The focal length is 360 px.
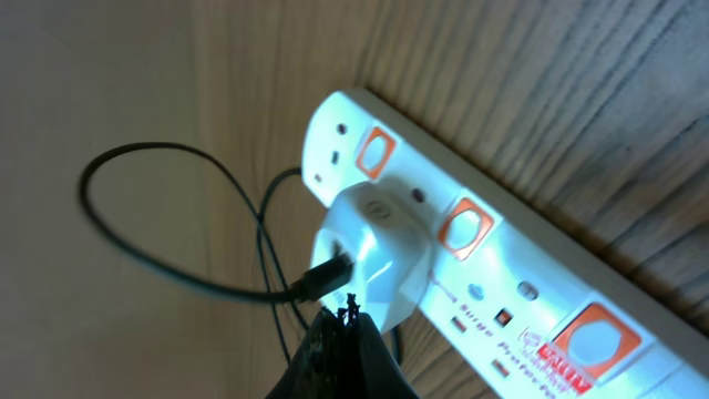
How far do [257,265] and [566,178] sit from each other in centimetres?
35.9

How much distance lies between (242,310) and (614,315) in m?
0.513

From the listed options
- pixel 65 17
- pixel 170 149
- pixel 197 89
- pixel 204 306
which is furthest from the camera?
pixel 204 306

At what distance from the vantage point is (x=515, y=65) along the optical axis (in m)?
0.129

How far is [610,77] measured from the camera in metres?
0.109

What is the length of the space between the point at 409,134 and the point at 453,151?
21mm

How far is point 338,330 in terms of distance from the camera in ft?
0.264

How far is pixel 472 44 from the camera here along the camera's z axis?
0.459ft

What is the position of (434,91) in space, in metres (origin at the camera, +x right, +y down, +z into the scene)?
(0.037, -0.047, 0.160)

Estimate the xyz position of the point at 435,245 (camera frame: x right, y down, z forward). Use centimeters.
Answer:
(3.5, 2.0, 14.9)

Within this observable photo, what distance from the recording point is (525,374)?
0.443 feet

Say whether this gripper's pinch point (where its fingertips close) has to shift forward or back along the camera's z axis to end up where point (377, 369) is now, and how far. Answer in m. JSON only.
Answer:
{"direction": "back", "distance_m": 0.032}

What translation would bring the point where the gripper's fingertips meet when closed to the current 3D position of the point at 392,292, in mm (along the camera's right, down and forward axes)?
(16, 2, 44)

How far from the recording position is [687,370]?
0.098m

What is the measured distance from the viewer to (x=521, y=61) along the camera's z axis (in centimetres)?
12.8

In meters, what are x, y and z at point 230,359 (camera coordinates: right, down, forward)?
(-0.244, 0.328, 0.725)

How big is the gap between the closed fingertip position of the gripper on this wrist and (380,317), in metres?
0.055

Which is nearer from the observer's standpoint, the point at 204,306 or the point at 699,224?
the point at 699,224

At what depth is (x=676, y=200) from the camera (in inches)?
4.13

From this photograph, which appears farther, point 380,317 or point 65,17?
point 65,17

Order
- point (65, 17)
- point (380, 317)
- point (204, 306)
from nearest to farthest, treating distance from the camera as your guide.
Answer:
point (380, 317) → point (65, 17) → point (204, 306)

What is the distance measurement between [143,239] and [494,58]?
1.774ft

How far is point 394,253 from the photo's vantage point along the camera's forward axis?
131 mm

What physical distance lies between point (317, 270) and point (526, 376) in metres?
0.089

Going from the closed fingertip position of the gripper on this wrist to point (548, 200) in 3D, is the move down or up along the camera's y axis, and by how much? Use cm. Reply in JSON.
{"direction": "up", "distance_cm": 3.4}

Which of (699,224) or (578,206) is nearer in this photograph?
(699,224)

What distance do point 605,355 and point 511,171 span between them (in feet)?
0.227
